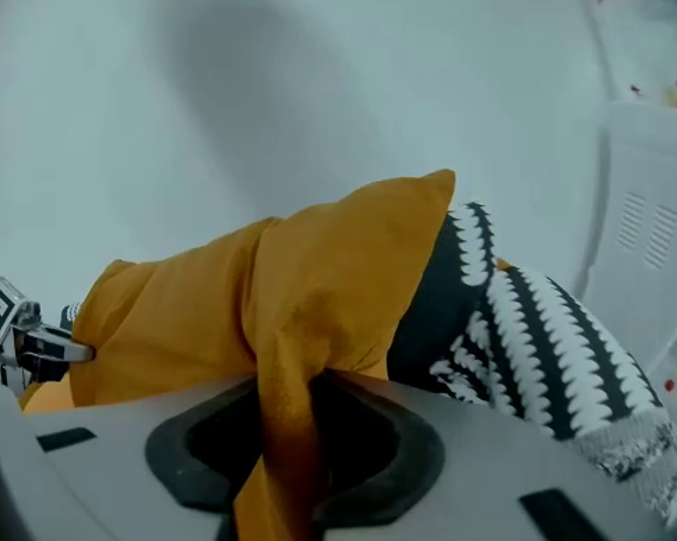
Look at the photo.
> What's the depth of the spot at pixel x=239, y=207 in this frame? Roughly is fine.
Approximately 36 centimeters.
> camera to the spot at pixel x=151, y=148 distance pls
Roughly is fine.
28 centimeters, roughly.
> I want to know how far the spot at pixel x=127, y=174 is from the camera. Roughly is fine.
That's 29 centimeters.
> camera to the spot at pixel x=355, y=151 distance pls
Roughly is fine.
Looks like 32 centimeters.
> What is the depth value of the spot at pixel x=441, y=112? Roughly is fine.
Roughly 29 centimeters from the viewpoint.
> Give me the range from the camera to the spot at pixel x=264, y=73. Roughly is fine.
25 centimeters.
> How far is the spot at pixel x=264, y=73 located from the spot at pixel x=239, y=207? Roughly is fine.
They're about 24 centimeters apart.
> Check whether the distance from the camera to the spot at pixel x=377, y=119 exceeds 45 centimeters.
Nope.
